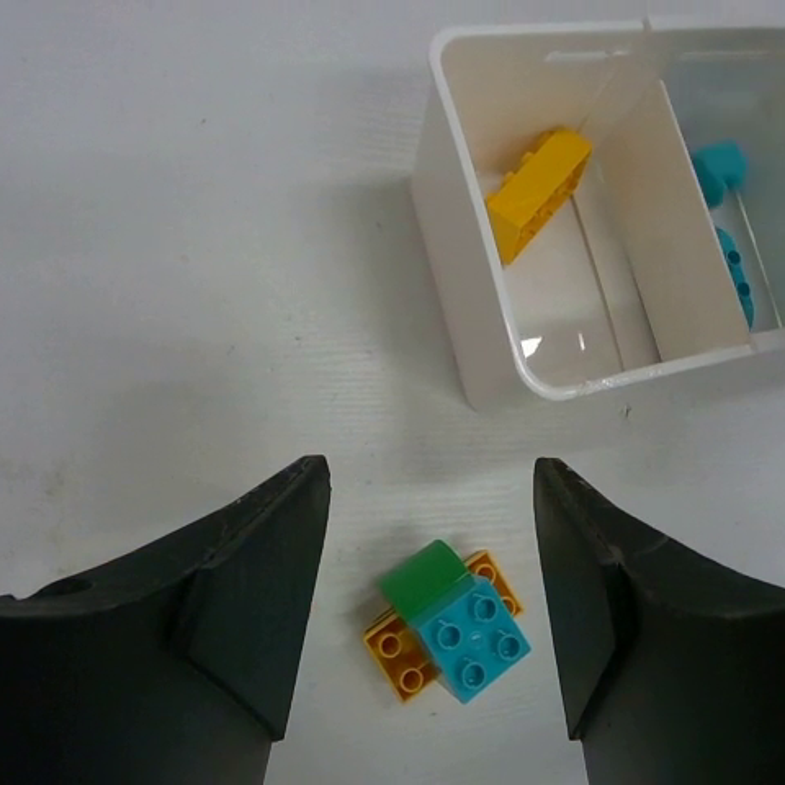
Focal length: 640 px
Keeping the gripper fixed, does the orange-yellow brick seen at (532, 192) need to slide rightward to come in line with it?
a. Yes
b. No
b
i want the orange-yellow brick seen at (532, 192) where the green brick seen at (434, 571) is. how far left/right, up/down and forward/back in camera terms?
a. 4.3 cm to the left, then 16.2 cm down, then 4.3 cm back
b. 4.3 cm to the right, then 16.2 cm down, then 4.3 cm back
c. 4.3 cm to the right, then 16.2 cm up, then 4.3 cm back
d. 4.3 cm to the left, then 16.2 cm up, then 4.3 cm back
a
